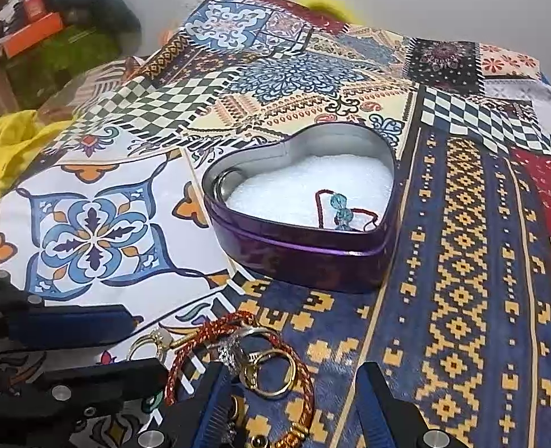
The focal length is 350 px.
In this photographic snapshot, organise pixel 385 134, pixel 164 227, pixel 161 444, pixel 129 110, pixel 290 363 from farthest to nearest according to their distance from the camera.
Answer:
pixel 129 110 > pixel 385 134 > pixel 164 227 > pixel 290 363 > pixel 161 444

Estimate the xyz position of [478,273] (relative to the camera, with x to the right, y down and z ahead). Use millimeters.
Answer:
(96, 20, 145)

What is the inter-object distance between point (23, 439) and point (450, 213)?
0.702 feet

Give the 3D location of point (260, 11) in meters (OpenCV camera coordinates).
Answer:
(-0.031, -0.389, 0.556)

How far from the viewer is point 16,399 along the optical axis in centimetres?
7.6

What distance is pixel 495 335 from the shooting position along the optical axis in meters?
0.119

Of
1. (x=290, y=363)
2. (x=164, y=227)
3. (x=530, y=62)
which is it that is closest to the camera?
(x=290, y=363)

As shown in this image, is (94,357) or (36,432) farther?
(94,357)

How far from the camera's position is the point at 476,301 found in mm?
134

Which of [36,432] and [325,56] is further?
[325,56]

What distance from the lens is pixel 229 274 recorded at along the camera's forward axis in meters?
0.171

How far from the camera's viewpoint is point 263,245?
15.1 centimetres

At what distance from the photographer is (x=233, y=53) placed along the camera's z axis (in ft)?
1.691

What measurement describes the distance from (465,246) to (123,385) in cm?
16.7

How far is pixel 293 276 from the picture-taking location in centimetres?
15.5

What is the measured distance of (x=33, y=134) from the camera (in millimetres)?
599

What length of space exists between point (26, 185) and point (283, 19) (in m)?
0.510

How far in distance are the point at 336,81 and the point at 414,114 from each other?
75mm

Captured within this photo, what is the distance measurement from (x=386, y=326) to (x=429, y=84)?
0.561 metres

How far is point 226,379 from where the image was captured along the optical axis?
0.101 m

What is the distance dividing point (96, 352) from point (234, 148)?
0.520 ft

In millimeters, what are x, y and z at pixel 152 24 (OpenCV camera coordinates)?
(-595, -998, 1450)
